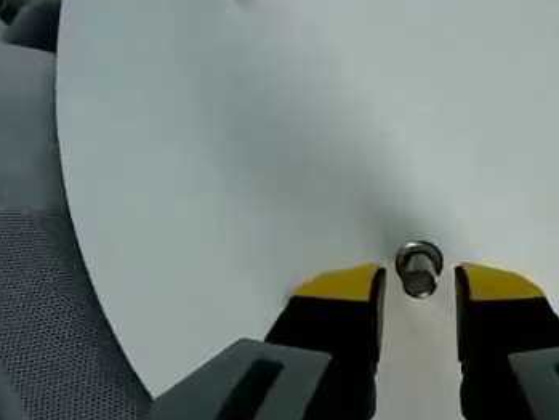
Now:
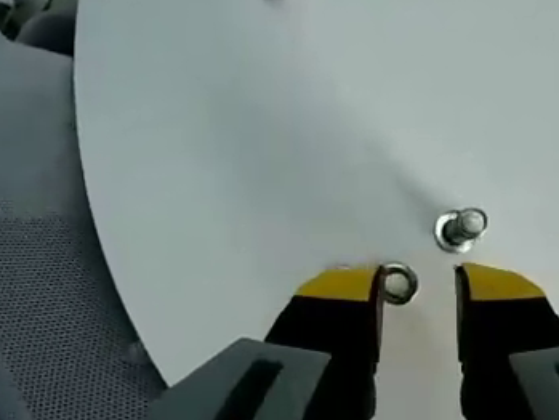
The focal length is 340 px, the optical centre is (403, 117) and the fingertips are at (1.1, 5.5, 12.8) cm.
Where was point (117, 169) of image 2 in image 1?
[95, 173]
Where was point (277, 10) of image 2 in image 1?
[250, 8]
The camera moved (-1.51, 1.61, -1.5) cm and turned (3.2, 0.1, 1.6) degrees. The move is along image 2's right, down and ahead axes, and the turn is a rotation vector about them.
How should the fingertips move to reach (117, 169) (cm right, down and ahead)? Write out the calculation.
Match in image 1: (95, 173)
Lens distortion: too large to triangulate
Depth ~ 16.6 cm
Right of the camera ~ -19.2 cm
Down from the camera ~ 3.5 cm
From the fingertips = (right, down, depth) - fingertips = (-19.2, 3.5, 16.6) - (1.1, 5.5, 12.8) = (-20.3, -2.0, 3.8) cm
Would closing now pinch that exact spot? no
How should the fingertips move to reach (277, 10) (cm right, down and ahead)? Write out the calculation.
Match in image 1: (250, 8)
Lens distortion: too large to triangulate
Depth ~ 20.4 cm
Right of the camera ~ -8.2 cm
Down from the camera ~ -7.0 cm
From the fingertips = (right, down, depth) - fingertips = (-8.2, -7.0, 20.4) - (1.1, 5.5, 12.8) = (-9.3, -12.5, 7.6) cm
Would closing now pinch that exact spot? no
